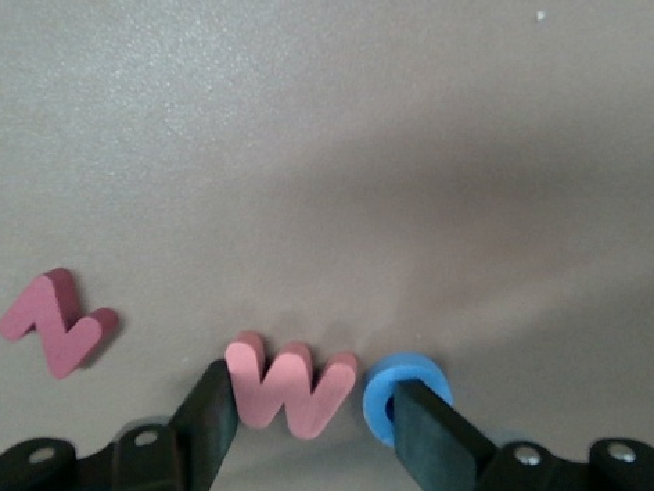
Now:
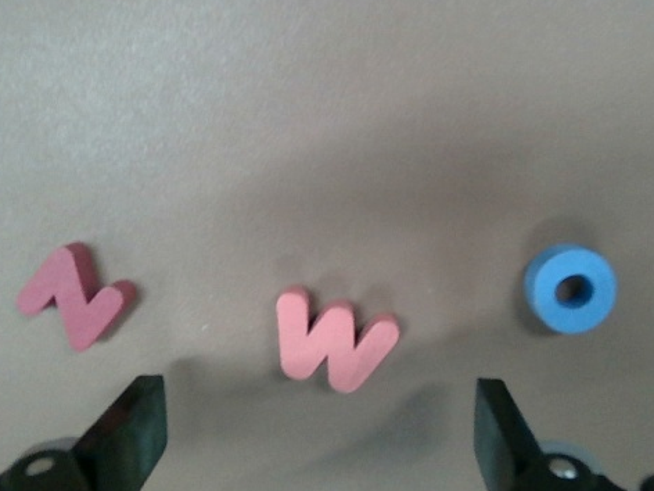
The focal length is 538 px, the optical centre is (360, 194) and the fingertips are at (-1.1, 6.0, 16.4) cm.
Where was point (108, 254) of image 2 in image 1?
[91, 281]
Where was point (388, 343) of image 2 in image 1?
[345, 386]
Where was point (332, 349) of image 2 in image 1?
[289, 395]
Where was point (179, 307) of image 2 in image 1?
[160, 338]
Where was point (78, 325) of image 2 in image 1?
[58, 352]
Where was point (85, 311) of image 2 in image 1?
[64, 339]
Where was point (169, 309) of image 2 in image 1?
[150, 340]
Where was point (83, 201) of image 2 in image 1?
[68, 227]
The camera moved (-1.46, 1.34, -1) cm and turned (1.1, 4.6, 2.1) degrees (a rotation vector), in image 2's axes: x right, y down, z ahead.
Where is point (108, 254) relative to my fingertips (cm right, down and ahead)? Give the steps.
In image 1: (91, 281)
Lens distortion: small
With the camera's turn undone = (91, 281) rotated by (-1.1, -4.6, -2.1) degrees = (37, 307)
Shift in x = 37 - 108 = -71 px
Pixels from centre = 37 - 360 = -323 px
Depth = (focal length * move right - pixels from centre * move ahead) / shift = (538 * (-1.46) - (-323) * (-1)) / (-71) = (-785.48 - 323) / (-71) = -1108.48 / (-71) = 15.6 cm
Right of the camera = (x - centre x) * depth / focal length = (108 - 360) * 15.6 / 538 = -7.3 cm
Down from the camera = (y - centre y) * depth / focal length = (254 - 194) * 15.6 / 538 = 1.7 cm
From the fingertips = (right, down, depth) - fingertips = (-7.3, 1.7, 15.6) - (-1.1, 6.0, 16.4) = (-6.2, -4.3, -0.8) cm
Between the fingers? no
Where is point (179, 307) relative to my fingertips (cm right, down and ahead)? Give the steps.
In image 1: (160, 338)
Lens distortion: small
With the camera's turn undone = (160, 338) rotated by (-1.1, -4.6, -2.1) degrees = (114, 363)
Shift in x = 114 - 179 = -65 px
Pixels from centre = 114 - 360 = -246 px
Depth = (focal length * move right - pixels from centre * move ahead) / shift = (538 * (-1.46) - (-246) * (-1)) / (-65) = (-785.48 - 246) / (-65) = -1031.48 / (-65) = 15.9 cm
Right of the camera = (x - centre x) * depth / focal length = (179 - 360) * 15.9 / 538 = -5.3 cm
Down from the camera = (y - centre y) * depth / focal length = (307 - 194) * 15.9 / 538 = 3.3 cm
From the fingertips = (right, down, depth) - fingertips = (-5.3, 3.3, 15.9) - (-1.1, 6.0, 16.4) = (-4.2, -2.7, -0.5) cm
Between the fingers? no
